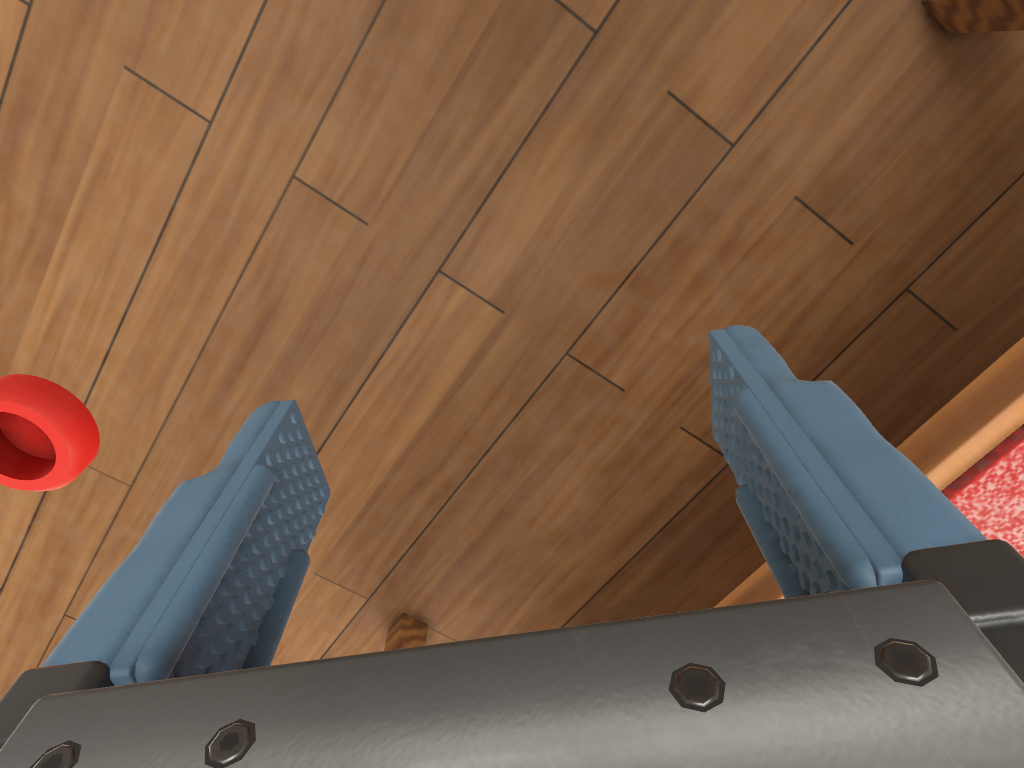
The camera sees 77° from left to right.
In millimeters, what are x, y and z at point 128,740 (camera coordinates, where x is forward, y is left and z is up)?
(63, 37, -35)

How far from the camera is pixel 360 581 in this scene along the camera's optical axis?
145.9cm

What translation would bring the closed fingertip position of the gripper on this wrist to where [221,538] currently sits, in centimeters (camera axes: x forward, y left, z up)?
(-4.6, 4.7, -1.8)

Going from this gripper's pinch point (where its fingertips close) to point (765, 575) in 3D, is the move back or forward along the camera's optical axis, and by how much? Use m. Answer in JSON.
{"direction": "forward", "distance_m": 0.393}

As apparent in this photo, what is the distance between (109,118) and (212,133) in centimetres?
15.8

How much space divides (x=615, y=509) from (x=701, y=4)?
0.926 m

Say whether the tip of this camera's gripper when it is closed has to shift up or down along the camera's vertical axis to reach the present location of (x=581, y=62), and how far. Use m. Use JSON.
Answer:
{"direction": "up", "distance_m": 0.495}

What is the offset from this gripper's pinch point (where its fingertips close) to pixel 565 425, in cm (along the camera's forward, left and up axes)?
(111.9, -10.7, -7.4)

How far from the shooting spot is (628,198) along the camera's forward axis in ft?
3.517

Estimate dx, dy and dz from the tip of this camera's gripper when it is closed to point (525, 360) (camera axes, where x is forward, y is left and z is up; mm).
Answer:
(1054, -26, 52)

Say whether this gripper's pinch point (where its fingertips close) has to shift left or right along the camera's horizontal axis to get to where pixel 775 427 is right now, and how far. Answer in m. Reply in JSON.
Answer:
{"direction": "right", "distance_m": 0.045}

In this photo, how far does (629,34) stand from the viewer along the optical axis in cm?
96.2

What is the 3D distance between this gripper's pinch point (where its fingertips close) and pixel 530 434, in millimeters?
1133

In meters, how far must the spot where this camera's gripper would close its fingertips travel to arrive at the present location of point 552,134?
0.964

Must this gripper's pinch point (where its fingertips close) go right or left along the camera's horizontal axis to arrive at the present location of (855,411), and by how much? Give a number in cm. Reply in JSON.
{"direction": "right", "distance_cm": 5.7}

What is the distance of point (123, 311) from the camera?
45.65 inches

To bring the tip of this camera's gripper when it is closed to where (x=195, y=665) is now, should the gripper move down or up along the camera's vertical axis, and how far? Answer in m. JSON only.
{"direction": "down", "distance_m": 0.035}

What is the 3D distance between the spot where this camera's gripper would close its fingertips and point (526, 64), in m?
0.962

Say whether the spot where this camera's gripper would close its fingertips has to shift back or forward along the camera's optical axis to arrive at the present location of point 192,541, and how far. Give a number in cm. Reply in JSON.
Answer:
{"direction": "back", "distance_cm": 4.6}

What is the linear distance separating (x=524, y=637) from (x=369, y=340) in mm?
1158
